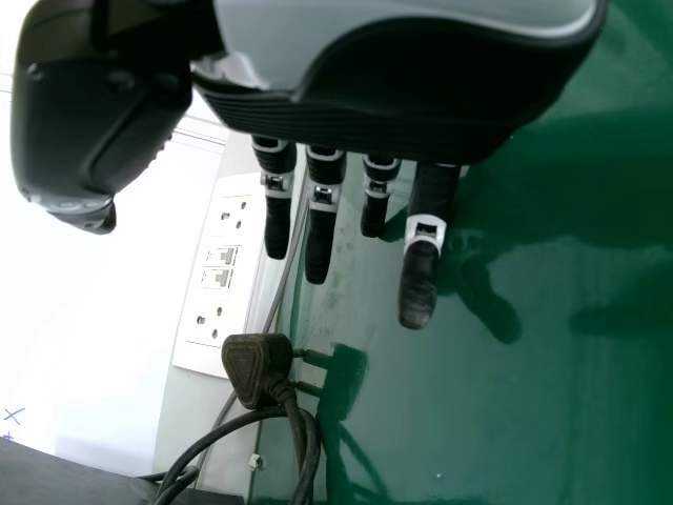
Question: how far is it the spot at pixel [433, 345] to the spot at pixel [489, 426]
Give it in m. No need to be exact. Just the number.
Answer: 0.05

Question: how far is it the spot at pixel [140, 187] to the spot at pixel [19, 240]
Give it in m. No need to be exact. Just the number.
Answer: 0.18

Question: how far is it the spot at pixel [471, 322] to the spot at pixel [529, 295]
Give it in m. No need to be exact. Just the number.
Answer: 0.03

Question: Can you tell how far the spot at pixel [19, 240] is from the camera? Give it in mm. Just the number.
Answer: 368

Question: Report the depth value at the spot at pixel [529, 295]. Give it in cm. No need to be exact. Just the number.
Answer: 13

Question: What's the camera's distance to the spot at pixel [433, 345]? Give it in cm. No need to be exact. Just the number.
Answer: 16

